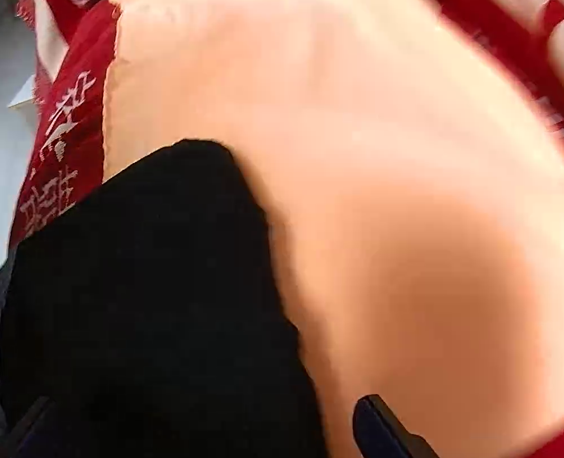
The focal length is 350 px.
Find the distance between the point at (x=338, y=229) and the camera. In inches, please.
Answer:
6.5
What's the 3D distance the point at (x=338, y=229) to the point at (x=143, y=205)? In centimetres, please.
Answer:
9.2
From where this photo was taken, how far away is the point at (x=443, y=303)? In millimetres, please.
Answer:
147
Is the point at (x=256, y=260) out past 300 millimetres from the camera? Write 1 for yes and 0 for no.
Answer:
0
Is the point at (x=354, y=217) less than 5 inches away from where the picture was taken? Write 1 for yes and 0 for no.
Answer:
0
